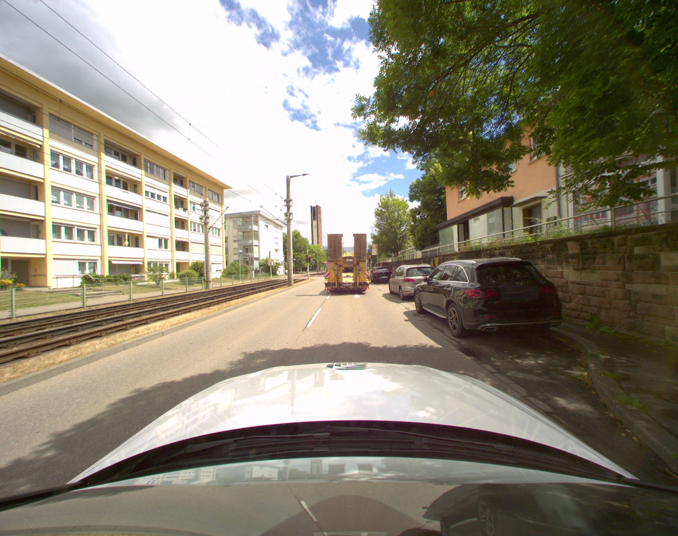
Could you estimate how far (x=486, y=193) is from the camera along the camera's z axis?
5049 mm

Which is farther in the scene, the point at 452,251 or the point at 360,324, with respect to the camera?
the point at 452,251

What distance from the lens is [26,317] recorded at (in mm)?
9924

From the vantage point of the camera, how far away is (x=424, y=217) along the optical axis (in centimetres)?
2623

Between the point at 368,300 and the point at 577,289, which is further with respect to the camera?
the point at 368,300

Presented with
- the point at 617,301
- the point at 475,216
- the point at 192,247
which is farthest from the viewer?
the point at 192,247

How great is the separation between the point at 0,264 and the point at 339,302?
2140cm

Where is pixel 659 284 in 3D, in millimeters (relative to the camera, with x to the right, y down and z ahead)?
(4984, 276, 4006)

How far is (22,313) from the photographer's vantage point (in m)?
9.94

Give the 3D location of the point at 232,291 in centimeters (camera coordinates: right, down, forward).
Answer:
(-911, 201, 2081)

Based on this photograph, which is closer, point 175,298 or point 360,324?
point 360,324

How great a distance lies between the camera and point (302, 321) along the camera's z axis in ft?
23.9

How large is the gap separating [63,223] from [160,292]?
28.1 ft

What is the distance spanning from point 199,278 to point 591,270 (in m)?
29.9

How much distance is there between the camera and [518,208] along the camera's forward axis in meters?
13.0

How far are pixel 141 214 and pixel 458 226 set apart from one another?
29.4 meters

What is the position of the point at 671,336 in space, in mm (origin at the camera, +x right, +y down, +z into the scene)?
(5012, 1062, 3881)

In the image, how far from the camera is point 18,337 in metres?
7.11

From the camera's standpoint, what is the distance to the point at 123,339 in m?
5.82

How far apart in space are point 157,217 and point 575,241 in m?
33.9

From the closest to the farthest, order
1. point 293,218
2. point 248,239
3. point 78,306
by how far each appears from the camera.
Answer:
point 78,306, point 293,218, point 248,239

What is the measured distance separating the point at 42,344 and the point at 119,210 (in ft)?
81.5

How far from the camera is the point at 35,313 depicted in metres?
10.4
